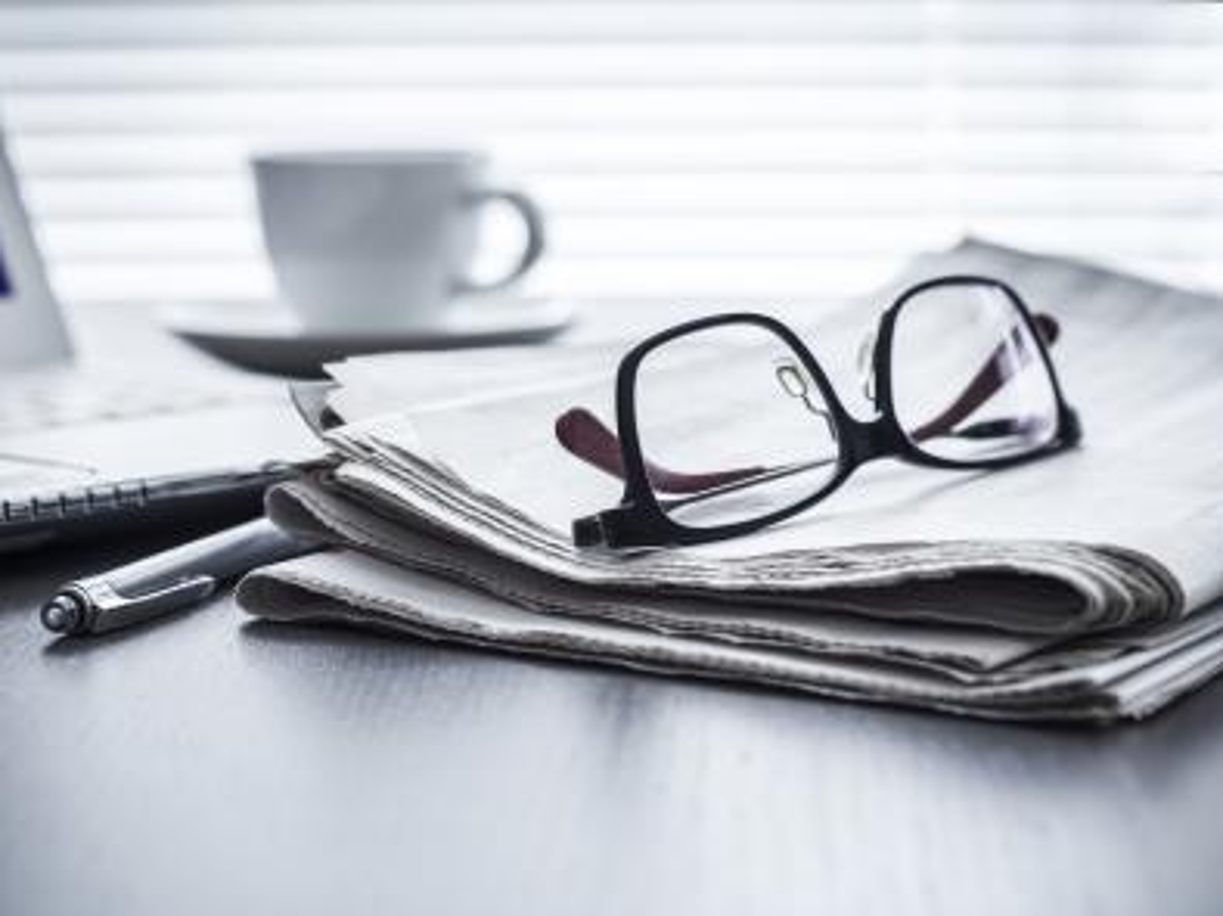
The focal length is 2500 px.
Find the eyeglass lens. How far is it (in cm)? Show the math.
Pixel: (731, 426)
Endpoints: (659, 346), (799, 501)
Span in the image = √((799 − 659)² + (501 − 346)²) = 209 px
Actual span ≈ 5.6 cm
Depth = focal length × actual span / span in the image = 2500 × 5.6 / 209 = 67.0 cm
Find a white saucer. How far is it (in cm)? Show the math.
Pixel: (321, 346)
Endpoints: (166, 327), (569, 324)
Span in the image = √((569 − 166)² + (327 − 324)²) = 403 px
Actual span ≈ 14.9 cm
Depth = focal length × actual span / span in the image = 2500 × 14.9 / 403 = 92.4 cm
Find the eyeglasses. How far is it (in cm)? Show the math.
Pixel: (799, 420)
Endpoints: (569, 451), (1047, 358)
Span in the image = √((1047 − 569)² + (451 − 358)²) = 487 px
Actual span ≈ 13.2 cm
Depth = focal length × actual span / span in the image = 2500 × 13.2 / 487 = 67.8 cm
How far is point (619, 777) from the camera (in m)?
0.520
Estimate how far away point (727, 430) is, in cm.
66.8
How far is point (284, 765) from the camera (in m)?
0.529
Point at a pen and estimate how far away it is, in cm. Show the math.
Pixel: (166, 579)
Endpoints: (41, 622), (311, 544)
Span in the image = √((311 − 41)² + (622 − 544)²) = 281 px
Actual span ≈ 7.0 cm
Depth = focal length × actual span / span in the image = 2500 × 7.0 / 281 = 62.3 cm
